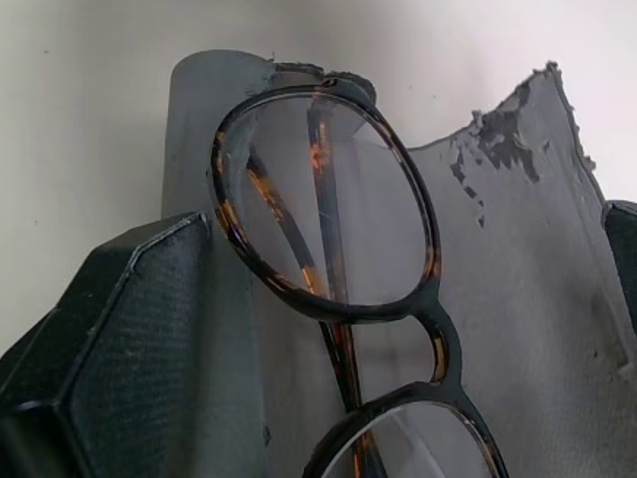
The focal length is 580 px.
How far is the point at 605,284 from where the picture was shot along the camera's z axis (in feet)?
0.360

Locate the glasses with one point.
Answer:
(434, 336)

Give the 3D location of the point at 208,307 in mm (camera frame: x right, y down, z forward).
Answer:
(-18, 11, 96)

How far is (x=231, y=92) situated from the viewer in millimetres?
117

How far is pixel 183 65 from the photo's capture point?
12.7 cm

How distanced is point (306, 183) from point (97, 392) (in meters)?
0.059

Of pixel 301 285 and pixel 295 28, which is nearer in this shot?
pixel 301 285

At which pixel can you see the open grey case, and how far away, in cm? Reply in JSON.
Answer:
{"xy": [544, 227], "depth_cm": 13.2}

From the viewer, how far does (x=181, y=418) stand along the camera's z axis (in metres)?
0.087

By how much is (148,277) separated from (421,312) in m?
0.051

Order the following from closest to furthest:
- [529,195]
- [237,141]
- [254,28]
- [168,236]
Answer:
[168,236] → [237,141] → [529,195] → [254,28]

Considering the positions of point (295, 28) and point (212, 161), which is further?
point (295, 28)

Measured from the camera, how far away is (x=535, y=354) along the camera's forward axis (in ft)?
0.370

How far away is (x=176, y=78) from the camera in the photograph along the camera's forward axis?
124 mm

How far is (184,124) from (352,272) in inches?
1.73

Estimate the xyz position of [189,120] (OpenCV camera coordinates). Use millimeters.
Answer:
(-25, -23, 115)

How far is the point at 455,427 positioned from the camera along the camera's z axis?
0.101 metres

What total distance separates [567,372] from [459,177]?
0.068 meters

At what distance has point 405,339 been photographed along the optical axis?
10.9 cm
